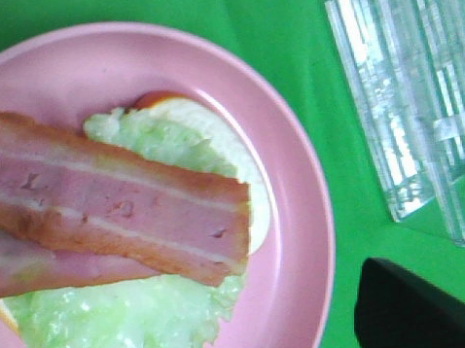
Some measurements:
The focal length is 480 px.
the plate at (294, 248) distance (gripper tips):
0.148 m.
